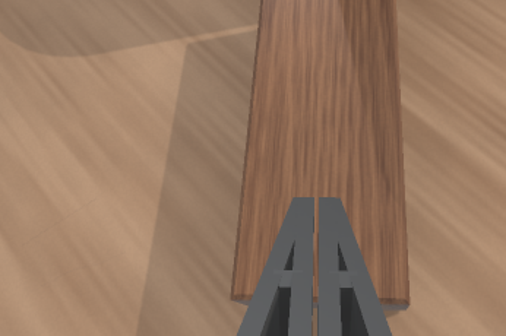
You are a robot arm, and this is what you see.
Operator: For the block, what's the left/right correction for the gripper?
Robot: 0.1 inches right
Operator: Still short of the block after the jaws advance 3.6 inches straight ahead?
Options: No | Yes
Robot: No
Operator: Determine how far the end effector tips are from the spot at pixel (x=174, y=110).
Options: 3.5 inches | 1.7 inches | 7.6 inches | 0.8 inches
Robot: 3.5 inches
